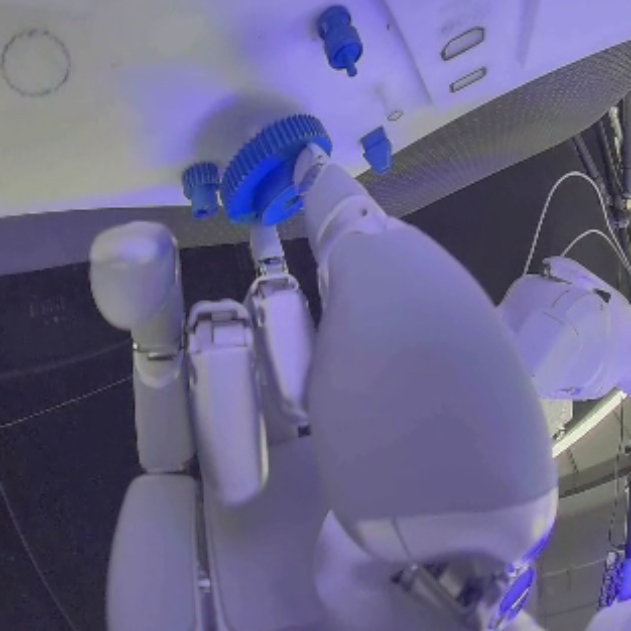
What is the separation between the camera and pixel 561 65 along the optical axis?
0.12 metres

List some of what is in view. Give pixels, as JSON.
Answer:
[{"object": "gear", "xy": [273, 168]}]

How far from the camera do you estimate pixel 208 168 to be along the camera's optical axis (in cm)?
13.9

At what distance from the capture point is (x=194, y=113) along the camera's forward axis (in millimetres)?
99

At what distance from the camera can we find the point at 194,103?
93 millimetres

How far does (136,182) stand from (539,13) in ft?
0.72

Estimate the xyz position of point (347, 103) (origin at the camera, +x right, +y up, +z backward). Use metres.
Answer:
(0.017, 0.095, -0.132)

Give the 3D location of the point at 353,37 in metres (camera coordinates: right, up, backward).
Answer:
(0.011, 0.076, -0.072)

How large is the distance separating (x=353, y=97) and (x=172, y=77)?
0.09 meters

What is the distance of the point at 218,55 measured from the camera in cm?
7.6

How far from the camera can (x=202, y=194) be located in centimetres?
13.9

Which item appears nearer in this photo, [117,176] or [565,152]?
[117,176]

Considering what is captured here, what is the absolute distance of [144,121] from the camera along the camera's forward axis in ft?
0.29

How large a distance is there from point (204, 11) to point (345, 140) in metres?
0.13

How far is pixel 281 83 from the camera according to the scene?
101mm

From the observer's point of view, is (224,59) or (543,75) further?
(543,75)

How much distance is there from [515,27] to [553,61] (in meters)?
0.08

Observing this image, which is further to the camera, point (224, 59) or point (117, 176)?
point (117, 176)
